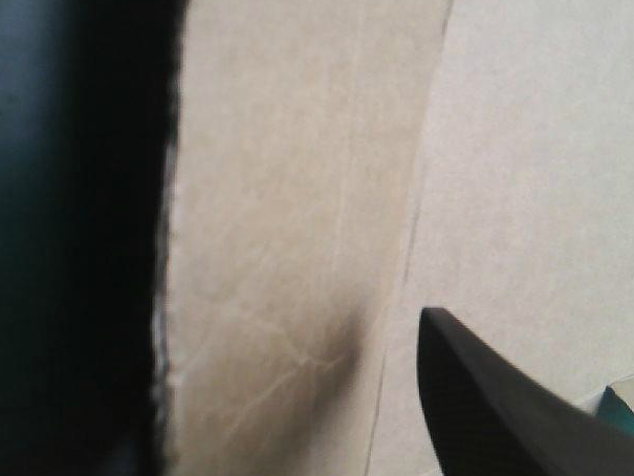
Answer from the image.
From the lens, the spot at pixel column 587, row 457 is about 6.5 cm away.
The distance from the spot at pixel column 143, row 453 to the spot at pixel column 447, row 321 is 6.4 cm.
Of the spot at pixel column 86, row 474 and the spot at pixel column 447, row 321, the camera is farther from the spot at pixel column 447, row 321.
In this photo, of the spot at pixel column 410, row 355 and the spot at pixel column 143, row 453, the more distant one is the spot at pixel column 410, row 355.
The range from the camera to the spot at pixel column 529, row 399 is 8.1 cm.
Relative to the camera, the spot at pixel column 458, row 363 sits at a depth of 9.3 cm.
